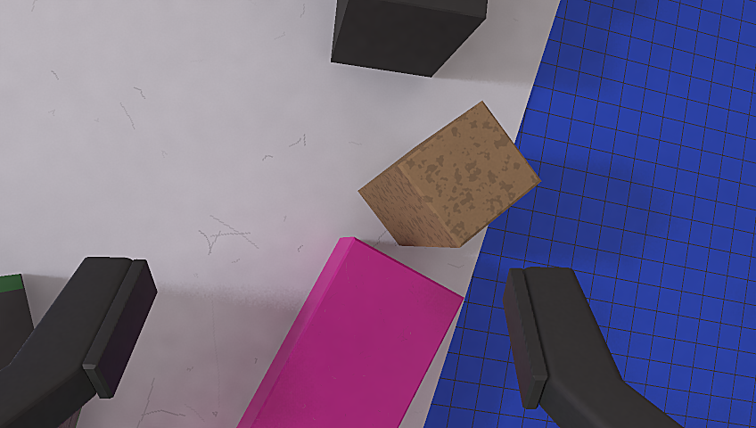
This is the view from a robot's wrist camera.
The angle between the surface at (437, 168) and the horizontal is 0°.
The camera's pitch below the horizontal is 80°.
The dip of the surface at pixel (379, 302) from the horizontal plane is 0°.
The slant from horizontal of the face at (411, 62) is 90°.
